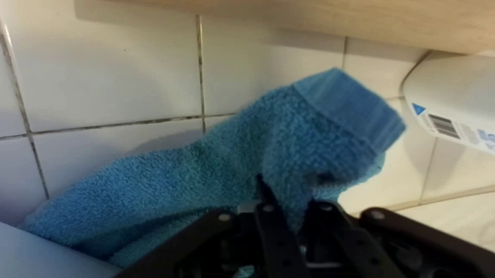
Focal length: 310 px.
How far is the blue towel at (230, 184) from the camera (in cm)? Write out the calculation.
True span ≈ 20.8 cm
Endpoints: (81, 251), (395, 111)
Apparent span = √((395 − 81)² + (251 − 111)²) = 344 px
Distance = focal length × true span / apparent span = 310 × 20.8 / 344 = 18.7 cm
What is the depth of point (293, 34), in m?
0.224
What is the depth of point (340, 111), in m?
0.141
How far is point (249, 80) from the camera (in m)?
0.228
